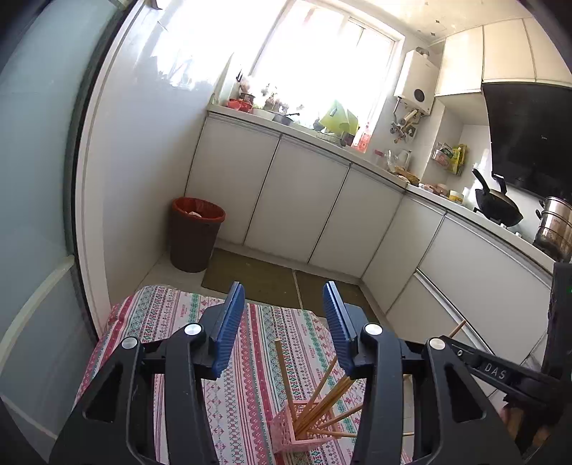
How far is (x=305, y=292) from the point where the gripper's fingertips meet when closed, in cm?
112.2

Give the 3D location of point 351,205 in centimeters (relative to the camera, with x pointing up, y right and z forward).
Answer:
(16.5, 37.1, 120.9)

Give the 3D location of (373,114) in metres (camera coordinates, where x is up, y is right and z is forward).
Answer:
(0.992, 0.724, 1.544)

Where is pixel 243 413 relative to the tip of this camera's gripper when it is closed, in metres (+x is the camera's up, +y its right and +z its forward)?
(-0.285, -0.075, 0.161)

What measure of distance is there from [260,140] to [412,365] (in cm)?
111.3

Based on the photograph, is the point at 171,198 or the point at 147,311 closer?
the point at 147,311

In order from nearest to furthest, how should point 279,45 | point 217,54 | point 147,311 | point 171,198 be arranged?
point 147,311 < point 217,54 < point 171,198 < point 279,45

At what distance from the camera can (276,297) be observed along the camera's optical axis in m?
1.08

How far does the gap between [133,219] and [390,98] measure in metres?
1.92

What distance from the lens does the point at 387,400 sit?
0.05 metres

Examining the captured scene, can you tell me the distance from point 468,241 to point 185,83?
1231mm

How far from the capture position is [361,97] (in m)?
1.51

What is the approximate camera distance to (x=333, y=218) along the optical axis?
4.056 feet

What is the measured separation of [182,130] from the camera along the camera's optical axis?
2.453 feet

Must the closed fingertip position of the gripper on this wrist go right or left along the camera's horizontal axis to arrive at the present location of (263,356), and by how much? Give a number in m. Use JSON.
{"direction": "left", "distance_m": 0.050}

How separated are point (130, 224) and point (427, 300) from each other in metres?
1.21

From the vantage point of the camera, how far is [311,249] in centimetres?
131.0

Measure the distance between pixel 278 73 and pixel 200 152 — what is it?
3.281ft

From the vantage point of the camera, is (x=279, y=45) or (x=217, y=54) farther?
(x=279, y=45)

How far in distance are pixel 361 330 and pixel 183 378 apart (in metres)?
0.07

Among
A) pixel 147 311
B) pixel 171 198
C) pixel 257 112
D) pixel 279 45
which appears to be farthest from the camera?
pixel 279 45

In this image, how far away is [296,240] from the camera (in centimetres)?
127.7

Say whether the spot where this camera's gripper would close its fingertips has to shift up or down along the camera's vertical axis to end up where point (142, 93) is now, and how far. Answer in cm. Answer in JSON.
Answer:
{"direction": "up", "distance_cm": 36.9}

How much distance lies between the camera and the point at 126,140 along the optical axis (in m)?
0.39

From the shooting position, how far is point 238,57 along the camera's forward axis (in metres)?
0.92

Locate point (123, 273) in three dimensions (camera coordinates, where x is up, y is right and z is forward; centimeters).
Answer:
(-13.2, -54.5, 58.3)
